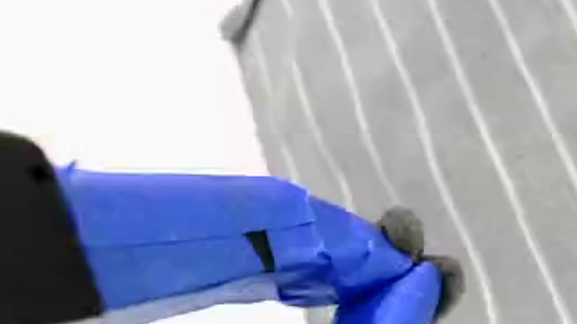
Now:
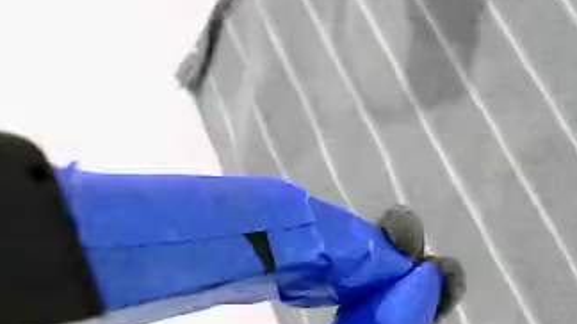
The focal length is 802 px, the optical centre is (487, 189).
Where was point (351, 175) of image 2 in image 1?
[386, 139]
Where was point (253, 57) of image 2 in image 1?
[298, 14]
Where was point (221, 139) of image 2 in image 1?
[259, 96]
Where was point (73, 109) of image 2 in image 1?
[121, 59]
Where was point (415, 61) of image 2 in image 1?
[463, 23]
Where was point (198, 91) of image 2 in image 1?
[240, 45]
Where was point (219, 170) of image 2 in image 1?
[256, 127]
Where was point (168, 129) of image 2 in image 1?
[209, 83]
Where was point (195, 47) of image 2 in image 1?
out of view
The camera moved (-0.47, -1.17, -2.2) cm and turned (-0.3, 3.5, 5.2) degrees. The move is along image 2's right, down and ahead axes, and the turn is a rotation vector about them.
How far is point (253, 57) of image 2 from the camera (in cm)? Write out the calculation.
In image 1: (298, 14)
Lens distortion: small
Without the rotation = (298, 14) rotated by (0.3, -3.5, -5.2) degrees = (230, 27)
Parallax in y = 27 - 57 = -30 px
Pixels from centre = 27 - 189 = -162 px
Depth = (focal length * move down - pixels from centre * move ahead) / parallax = (802 * (-1.17) - (-162) * (-2.2)) / (-30) = (-938.34 - 356.4) / (-30) = -1294.74 / (-30) = 43.2 cm
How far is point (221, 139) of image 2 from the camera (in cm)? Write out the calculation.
In image 1: (259, 96)
Lens distortion: small
Without the rotation = (259, 96) rotated by (0.3, -3.5, -5.2) degrees = (197, 114)
Parallax in y = 114 - 139 = -25 px
Pixels from centre = 114 - 189 = -75 px
Depth = (focal length * move down - pixels from centre * move ahead) / parallax = (802 * (-1.17) - (-75) * (-2.2)) / (-25) = (-938.34 - 165) / (-25) = -1103.34 / (-25) = 44.1 cm
